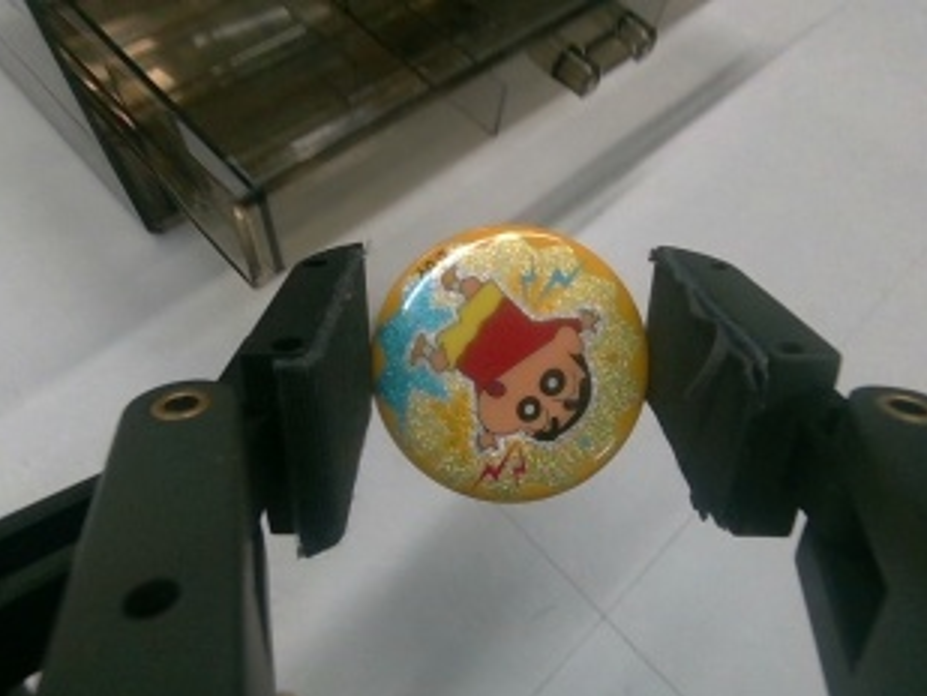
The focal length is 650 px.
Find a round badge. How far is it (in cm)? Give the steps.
Location: (511, 334)
Edges: (510, 226), (510, 499)
Span in the image = 499 − 226 = 273 px
Physical span ≈ 4.4 cm
Distance from the camera = focal length × physical span ÷ span in the image = 650 × 4.4 ÷ 273 = 10.5 cm
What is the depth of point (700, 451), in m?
0.092
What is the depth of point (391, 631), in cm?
14.5
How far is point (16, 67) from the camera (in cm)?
20.2
